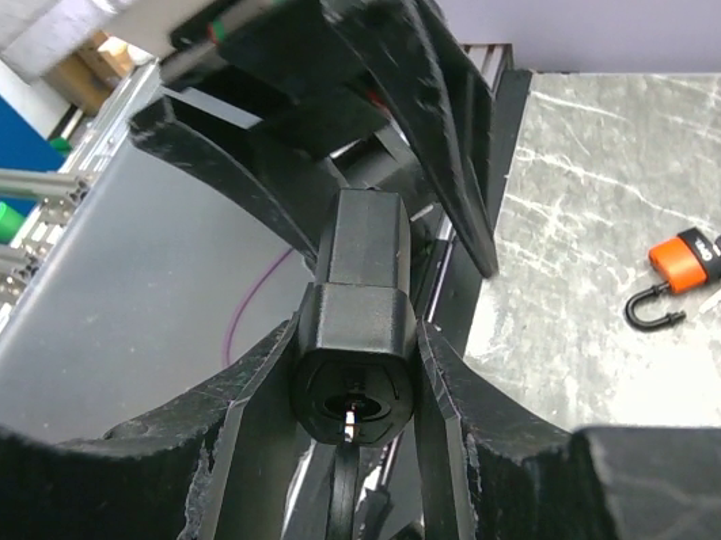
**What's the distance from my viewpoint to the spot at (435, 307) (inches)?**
19.6in

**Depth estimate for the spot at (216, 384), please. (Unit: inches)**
3.9in

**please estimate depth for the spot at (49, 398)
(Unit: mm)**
567mm

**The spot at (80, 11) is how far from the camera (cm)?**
11.8cm

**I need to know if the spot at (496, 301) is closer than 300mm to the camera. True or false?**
False

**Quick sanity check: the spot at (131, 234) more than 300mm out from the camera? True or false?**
True

